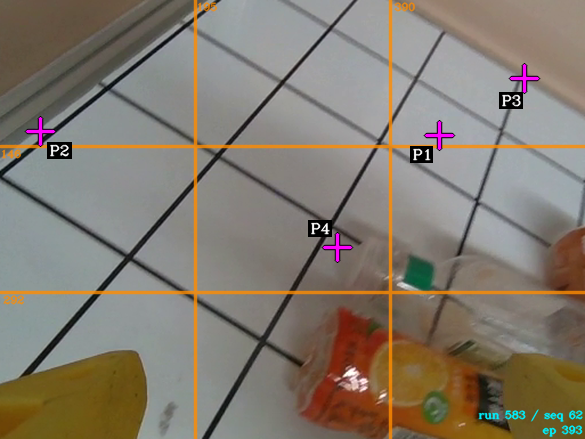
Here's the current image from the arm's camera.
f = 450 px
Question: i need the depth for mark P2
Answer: 31.7 cm

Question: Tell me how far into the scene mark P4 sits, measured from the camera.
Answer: 32.9 cm

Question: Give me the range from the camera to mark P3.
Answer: 48.7 cm

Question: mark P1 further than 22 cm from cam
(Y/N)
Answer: Y

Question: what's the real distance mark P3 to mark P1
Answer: 16.5 cm

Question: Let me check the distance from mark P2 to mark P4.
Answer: 22.2 cm

